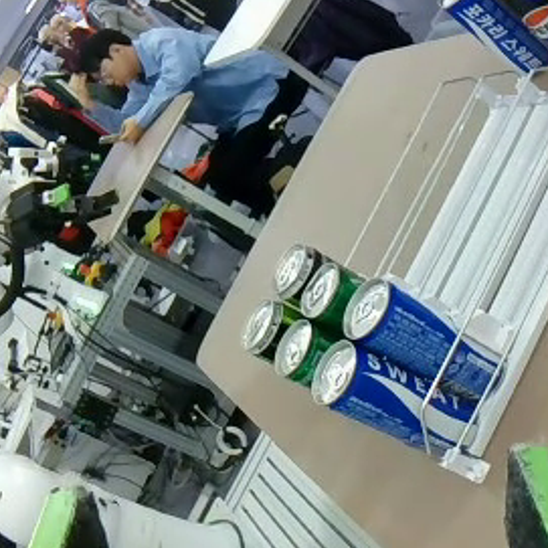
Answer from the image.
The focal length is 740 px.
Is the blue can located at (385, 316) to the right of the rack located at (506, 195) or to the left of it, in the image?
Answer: left
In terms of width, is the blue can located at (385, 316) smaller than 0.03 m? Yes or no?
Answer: No
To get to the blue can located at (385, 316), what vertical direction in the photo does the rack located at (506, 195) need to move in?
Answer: down
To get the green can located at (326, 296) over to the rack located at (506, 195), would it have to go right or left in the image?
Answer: right
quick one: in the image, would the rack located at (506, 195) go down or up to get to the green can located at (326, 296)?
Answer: down
